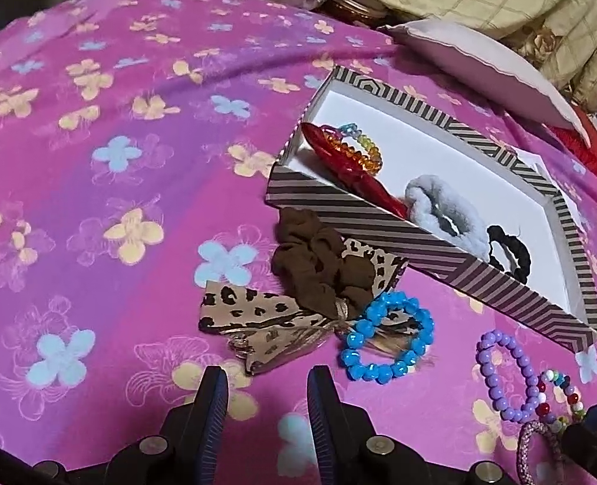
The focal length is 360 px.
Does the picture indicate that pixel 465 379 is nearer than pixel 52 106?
Yes

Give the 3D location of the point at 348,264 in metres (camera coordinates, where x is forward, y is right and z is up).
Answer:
(0.212, 0.029, -0.013)

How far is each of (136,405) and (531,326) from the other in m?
0.30

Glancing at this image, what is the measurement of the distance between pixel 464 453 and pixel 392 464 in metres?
0.16

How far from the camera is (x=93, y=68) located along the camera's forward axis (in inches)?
13.21

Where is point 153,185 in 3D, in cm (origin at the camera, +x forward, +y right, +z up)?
(24.3, -10.2, 4.2)

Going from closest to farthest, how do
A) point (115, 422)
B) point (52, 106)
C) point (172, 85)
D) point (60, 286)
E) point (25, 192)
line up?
1. point (115, 422)
2. point (60, 286)
3. point (25, 192)
4. point (52, 106)
5. point (172, 85)

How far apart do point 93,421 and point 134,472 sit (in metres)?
0.11

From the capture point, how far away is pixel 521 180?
0.40m

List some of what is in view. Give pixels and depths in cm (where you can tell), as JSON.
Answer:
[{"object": "striped box", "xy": [421, 242], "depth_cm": 24.0}, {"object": "rainbow bracelet", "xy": [356, 146]}, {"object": "brown scrunchie", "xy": [316, 260], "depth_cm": 21.4}, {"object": "leopard bow", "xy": [251, 316], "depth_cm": 18.7}, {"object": "blue bead bracelet", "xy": [385, 338]}]

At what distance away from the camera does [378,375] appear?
0.20 meters

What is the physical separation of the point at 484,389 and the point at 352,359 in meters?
0.11

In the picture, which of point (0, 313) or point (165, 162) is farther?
point (165, 162)

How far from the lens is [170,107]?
1.005ft

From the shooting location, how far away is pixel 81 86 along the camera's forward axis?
28.2 cm

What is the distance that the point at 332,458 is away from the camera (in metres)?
0.07

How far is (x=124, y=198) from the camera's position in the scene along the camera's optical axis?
22.9 cm

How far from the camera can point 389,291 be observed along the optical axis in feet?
0.75
